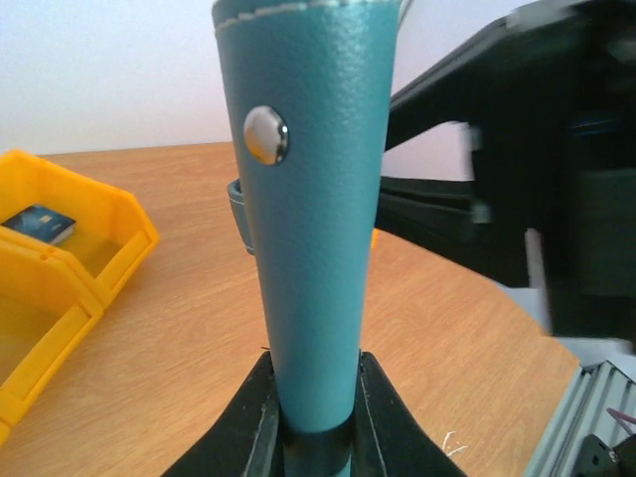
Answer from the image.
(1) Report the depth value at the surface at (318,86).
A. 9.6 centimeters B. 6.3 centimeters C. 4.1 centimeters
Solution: C. 4.1 centimeters
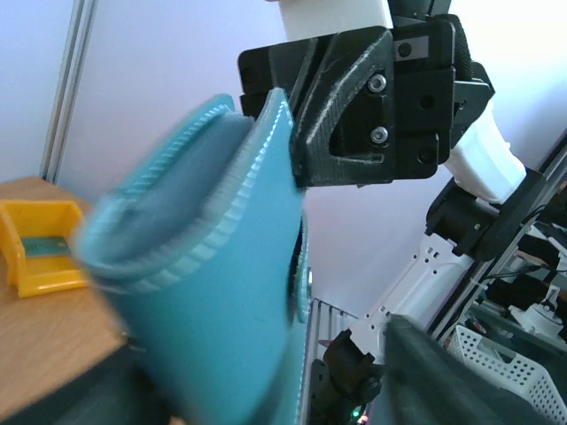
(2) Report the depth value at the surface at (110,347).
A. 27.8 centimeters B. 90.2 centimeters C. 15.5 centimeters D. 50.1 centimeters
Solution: D. 50.1 centimeters
